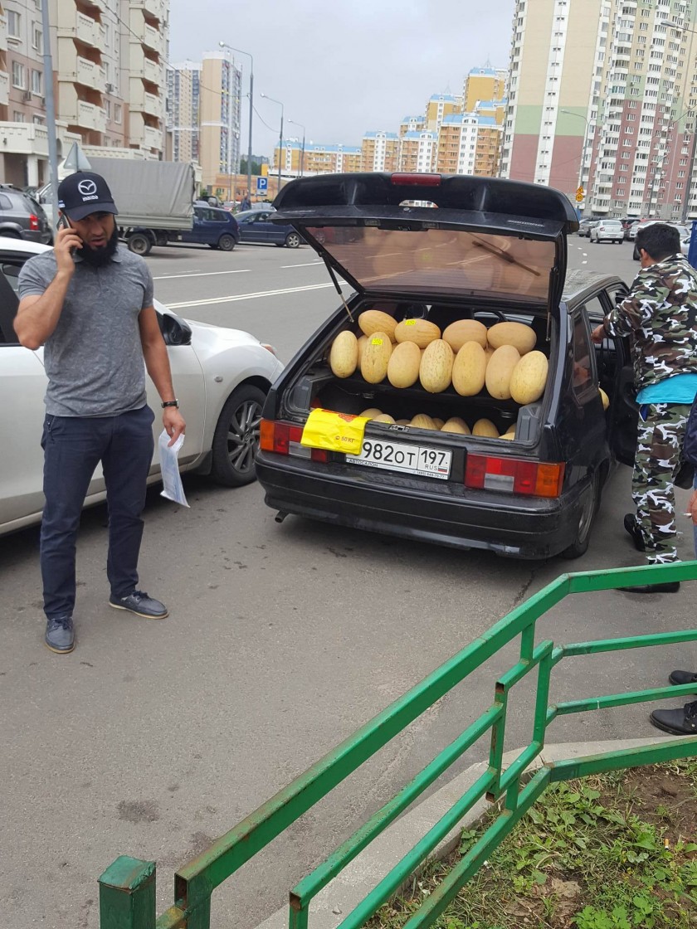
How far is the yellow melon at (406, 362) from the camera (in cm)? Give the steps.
Edge pixels: (404, 341), (404, 388)
Real size ~ 26.9 cm
Apparent size = 388 - 341 = 47 px
Focal length ~ 880 px
Distance = focal length * real size / apparent size = 880 * 26.9 / 47 = 503.7 cm
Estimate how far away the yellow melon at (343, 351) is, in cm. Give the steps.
Edge pixels: (348, 330), (339, 378)
Real size ~ 28.5 cm
Apparent size = sqrt((348 - 339)**2 + (378 - 330)**2) = 49 px
Distance = focal length * real size / apparent size = 880 * 28.5 / 49 = 511.8 cm
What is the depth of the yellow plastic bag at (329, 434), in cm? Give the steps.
Edge pixels: (304, 426), (364, 437)
Real size ~ 32.9 cm
Apparent size = sqrt((364 - 304)**2 + (437 - 426)**2) = 61 px
Distance = focal length * real size / apparent size = 880 * 32.9 / 61 = 474.6 cm
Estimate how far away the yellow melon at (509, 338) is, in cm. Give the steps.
Edge pixels: (487, 332), (536, 342)
Real size ~ 28.3 cm
Apparent size = sqrt((536 - 487)**2 + (342 - 332)**2) = 50 px
Distance = focal length * real size / apparent size = 880 * 28.3 / 50 = 498.1 cm
